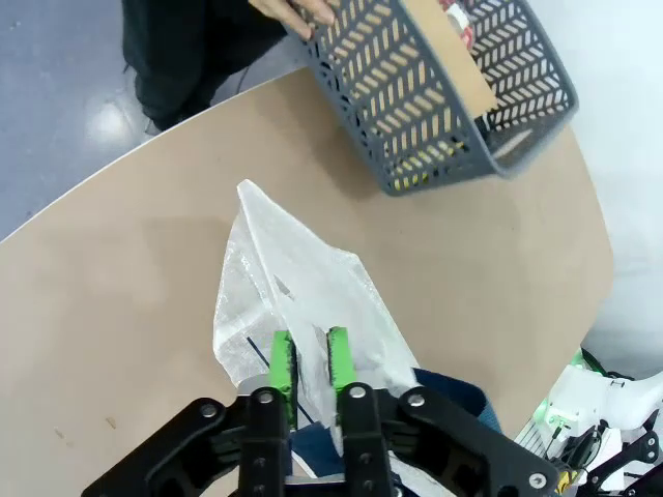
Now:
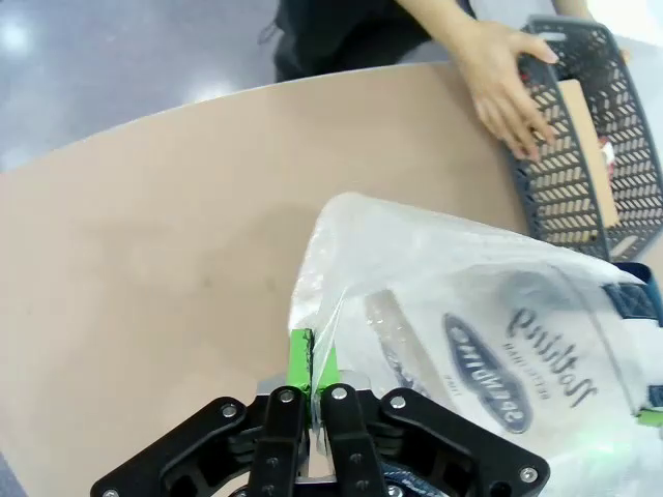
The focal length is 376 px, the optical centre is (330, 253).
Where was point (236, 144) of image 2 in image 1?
[28, 293]
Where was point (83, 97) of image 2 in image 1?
out of view
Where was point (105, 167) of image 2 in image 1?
out of view
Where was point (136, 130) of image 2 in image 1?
out of view
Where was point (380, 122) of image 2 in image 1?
[168, 209]
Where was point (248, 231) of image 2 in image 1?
[70, 380]
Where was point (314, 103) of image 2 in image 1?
[88, 215]
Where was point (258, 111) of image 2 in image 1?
[36, 248]
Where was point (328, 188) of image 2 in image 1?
[130, 311]
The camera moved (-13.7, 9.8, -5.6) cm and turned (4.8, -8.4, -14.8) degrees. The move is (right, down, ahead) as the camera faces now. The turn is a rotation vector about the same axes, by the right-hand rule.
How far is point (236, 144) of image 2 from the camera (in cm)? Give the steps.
In image 1: (28, 293)
Lens distortion: too large to triangulate
Depth ≈ 34.2 cm
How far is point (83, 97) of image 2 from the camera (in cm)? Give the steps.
In image 1: out of view, so can't triangulate
Depth ≈ 106.1 cm
